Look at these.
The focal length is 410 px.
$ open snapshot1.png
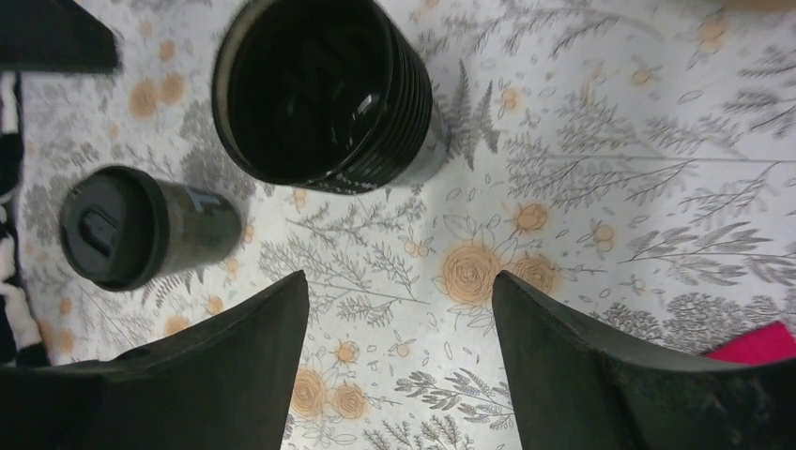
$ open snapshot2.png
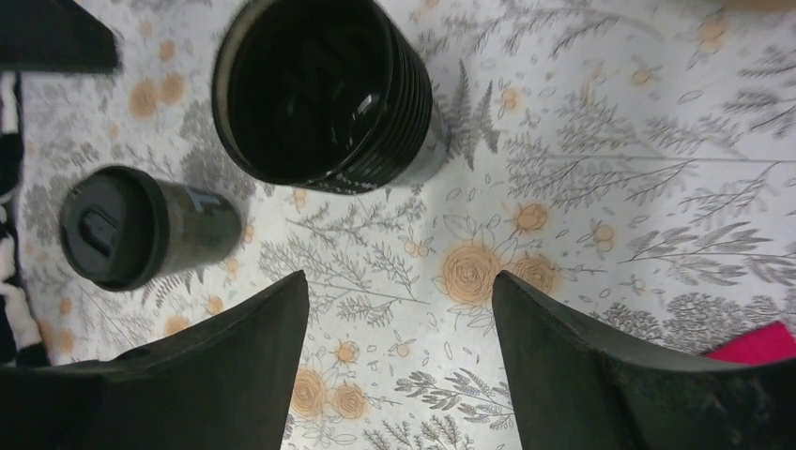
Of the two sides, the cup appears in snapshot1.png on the left.
